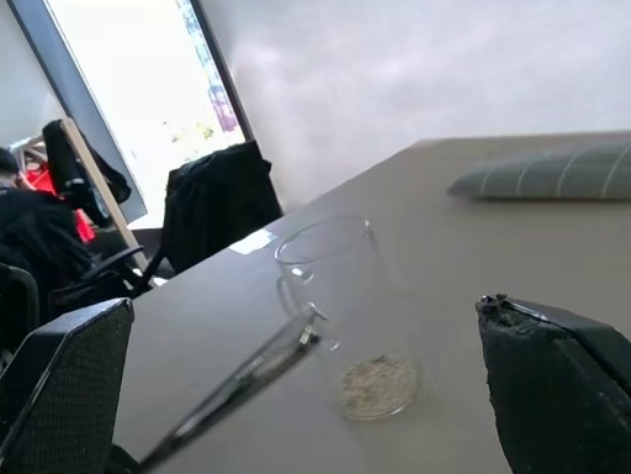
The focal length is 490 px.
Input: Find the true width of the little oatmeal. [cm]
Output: 3.9 cm
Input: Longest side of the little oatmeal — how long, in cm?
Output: 5.7 cm
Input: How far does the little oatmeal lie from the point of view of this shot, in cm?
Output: 34.7 cm
